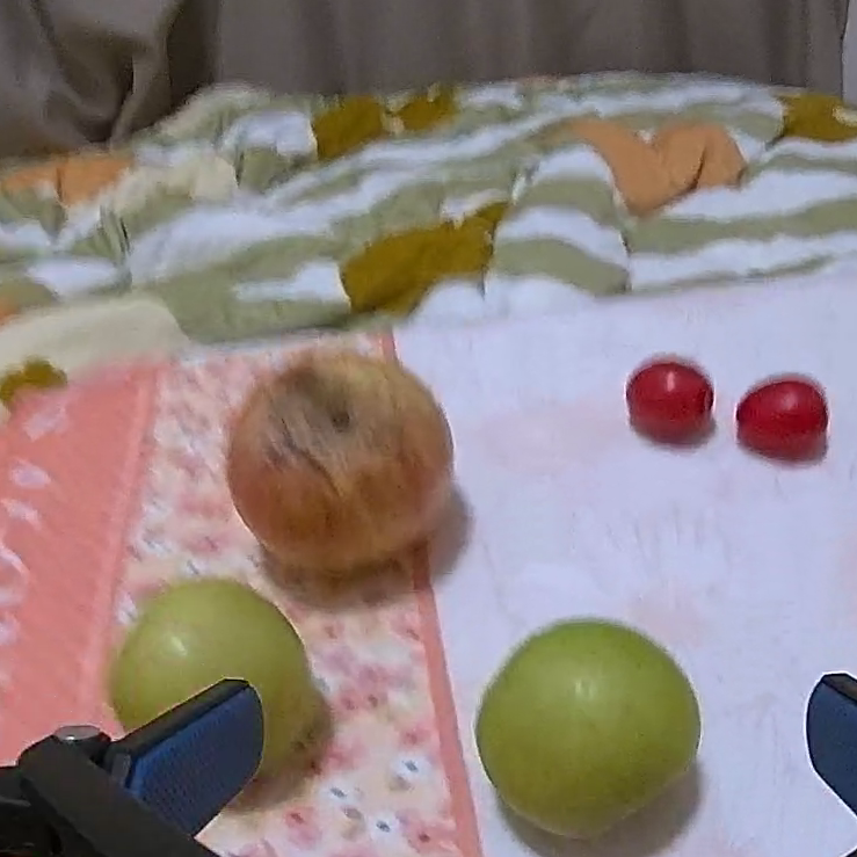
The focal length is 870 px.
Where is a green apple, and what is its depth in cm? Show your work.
Location: (588, 721)
Opposite edges: (496, 789), (671, 658)
Apparent span = √((671 - 496)² + (789 - 658)²) = 219 px
Physical span ≈ 5.1 cm
Distance = focal length × physical span / apparent span = 870 × 5.1 / 219 = 20.3 cm
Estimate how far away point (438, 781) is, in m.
0.22
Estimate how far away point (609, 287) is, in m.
0.74
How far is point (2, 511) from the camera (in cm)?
28.8
